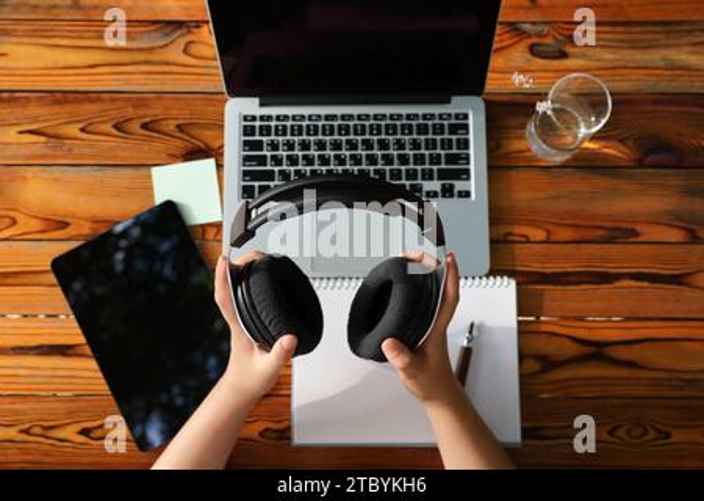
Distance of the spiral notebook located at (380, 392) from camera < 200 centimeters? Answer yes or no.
yes
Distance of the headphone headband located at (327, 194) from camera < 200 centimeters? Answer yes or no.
yes
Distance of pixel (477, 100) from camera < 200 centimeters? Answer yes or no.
yes
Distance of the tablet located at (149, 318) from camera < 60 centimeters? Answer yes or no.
no
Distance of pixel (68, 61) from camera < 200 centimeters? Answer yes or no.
yes
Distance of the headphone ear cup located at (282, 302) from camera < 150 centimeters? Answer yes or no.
yes
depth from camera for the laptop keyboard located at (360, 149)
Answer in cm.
about 111.4 centimeters
